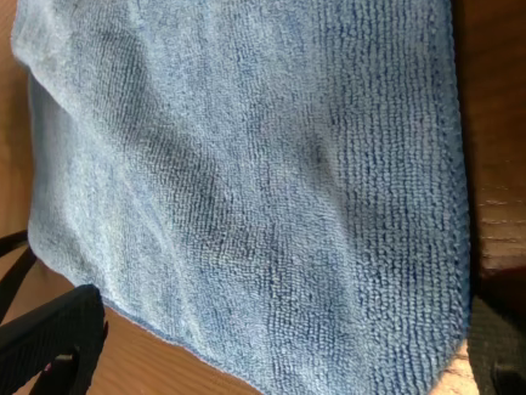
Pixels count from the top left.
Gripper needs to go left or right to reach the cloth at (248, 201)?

Left, that's it.

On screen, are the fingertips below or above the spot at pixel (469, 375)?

The fingertips appear above the spot at pixel (469, 375) in the shot.

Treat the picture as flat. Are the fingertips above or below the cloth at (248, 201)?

The fingertips appear below the cloth at (248, 201) in the picture.

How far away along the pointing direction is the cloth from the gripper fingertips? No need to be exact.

55 mm ahead.

